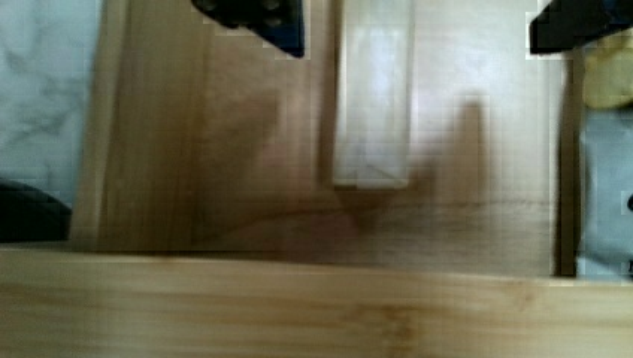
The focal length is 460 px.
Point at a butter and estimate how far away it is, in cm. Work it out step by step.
Position in the image: (370, 96)
Edges: (338, 91), (411, 95)
Span in pixels = √((411 - 338)² + (95 - 91)²) = 73 px
Real span ≈ 3.0 cm
Depth = focal length · real span / span in pixels = 460 · 3.0 / 73 = 18.9 cm
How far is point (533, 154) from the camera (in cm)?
21.4
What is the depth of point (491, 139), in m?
0.216
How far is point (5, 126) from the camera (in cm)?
25.5
